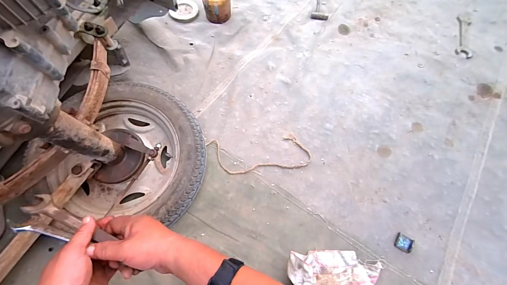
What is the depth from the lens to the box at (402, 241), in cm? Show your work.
Opposite edges: (395, 238), (412, 247)
Real span parallel to the image plane: about 5.2 cm
Span in the image = sqrt((412 - 395)^2 + (247 - 238)^2) = 19 px
Focal length: about 230 px
Depth = focal length * real span / span in the image = 230 * 5.2 / 19 = 62.9 cm
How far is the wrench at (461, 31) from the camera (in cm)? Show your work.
Opposite edges: (456, 16), (468, 59)
Real span parallel to the image plane: about 19.0 cm
Span in the image = sqrt((468 - 456)^2 + (59 - 16)^2) = 45 px
Depth = focal length * real span / span in the image = 230 * 19.0 / 45 = 97.1 cm
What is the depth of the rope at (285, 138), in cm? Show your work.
Opposite edges: (217, 158), (309, 151)
Real span parallel to the image plane: about 28.5 cm
Span in the image = sqrt((309 - 217)^2 + (158 - 151)^2) = 92 px
Depth = focal length * real span / span in the image = 230 * 28.5 / 92 = 71.2 cm
